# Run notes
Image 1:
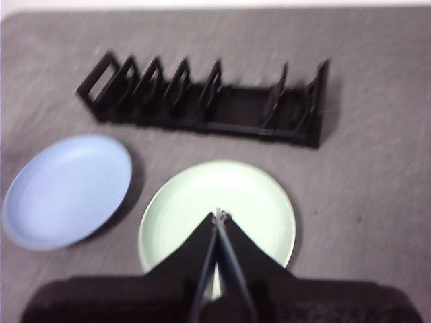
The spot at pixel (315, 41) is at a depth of 24.0 inches.
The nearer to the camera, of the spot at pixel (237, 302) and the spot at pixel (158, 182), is the spot at pixel (237, 302).
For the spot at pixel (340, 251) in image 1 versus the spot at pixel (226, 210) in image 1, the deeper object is the spot at pixel (226, 210) in image 1.
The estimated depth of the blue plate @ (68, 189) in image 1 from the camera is 19.1 inches.
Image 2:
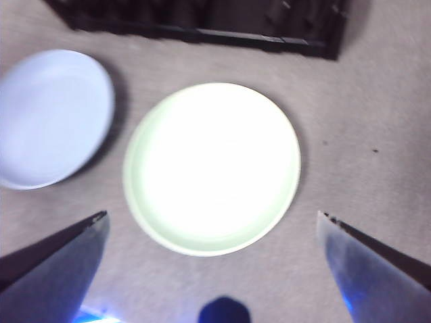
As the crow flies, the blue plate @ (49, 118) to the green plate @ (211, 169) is 9.7 inches.
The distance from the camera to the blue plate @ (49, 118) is 17.0 inches.
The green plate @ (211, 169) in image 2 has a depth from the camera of 14.3 inches.
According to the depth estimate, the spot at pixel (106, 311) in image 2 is 13.6 inches from the camera.
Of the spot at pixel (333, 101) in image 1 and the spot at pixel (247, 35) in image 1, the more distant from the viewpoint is the spot at pixel (247, 35) in image 1.
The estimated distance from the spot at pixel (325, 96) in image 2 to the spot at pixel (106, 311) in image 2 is 13.9 inches.
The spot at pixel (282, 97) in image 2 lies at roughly 14.6 inches from the camera.
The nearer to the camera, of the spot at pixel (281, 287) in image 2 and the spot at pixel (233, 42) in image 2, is the spot at pixel (281, 287) in image 2.
